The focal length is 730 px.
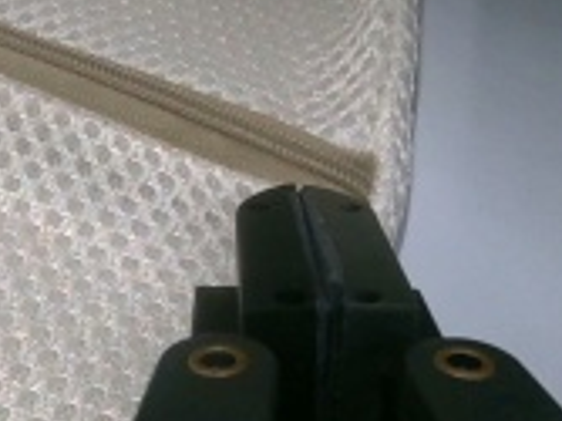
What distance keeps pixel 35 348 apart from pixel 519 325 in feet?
0.23

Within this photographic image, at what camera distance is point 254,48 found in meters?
0.14

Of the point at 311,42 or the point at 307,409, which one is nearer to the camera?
the point at 307,409

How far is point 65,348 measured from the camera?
9.6 cm

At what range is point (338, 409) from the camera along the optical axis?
0.08 meters

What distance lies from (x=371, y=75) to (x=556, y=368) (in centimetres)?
5.7

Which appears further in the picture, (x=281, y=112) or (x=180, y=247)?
(x=281, y=112)

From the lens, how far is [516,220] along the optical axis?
0.12 m

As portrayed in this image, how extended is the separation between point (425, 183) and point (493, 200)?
1.2 centimetres

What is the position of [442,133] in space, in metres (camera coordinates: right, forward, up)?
(0.028, 0.132, 0.013)

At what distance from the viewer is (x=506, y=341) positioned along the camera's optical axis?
0.363 feet

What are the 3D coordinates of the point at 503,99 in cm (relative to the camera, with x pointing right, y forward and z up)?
(4.1, 13.8, 2.0)

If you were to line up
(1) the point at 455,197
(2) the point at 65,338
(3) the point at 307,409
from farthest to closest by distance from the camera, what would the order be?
(1) the point at 455,197 > (2) the point at 65,338 > (3) the point at 307,409

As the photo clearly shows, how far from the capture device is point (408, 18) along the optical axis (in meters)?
0.14

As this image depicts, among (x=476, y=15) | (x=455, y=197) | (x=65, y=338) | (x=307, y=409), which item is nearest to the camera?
(x=307, y=409)

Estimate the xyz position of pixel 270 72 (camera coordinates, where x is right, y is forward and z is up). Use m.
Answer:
(-0.002, 0.131, 0.024)

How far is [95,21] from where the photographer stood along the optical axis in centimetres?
13.3

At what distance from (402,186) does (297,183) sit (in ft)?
0.06

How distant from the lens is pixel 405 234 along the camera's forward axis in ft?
0.39

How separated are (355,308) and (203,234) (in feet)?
0.10

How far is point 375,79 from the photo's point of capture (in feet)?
0.43

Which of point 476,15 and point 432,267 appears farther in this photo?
point 476,15
